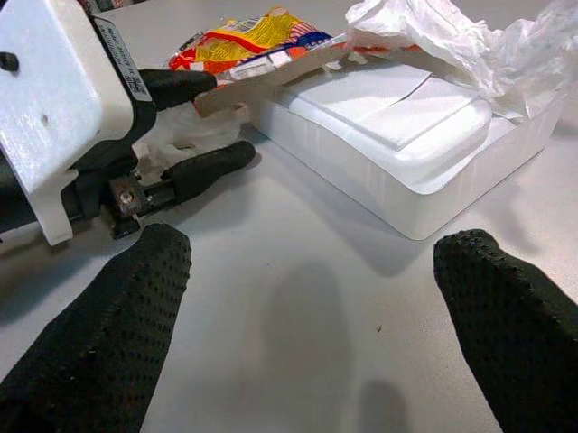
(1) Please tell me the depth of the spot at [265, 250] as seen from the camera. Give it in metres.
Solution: approx. 0.162 m
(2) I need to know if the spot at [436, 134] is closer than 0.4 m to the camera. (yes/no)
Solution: yes
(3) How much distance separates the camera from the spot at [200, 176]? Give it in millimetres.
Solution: approx. 195 mm
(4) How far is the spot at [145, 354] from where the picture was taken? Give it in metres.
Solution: approx. 0.071 m
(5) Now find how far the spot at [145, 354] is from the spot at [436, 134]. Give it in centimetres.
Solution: approx. 14.0 cm
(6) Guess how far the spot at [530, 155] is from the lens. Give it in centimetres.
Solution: approx. 17.3 cm
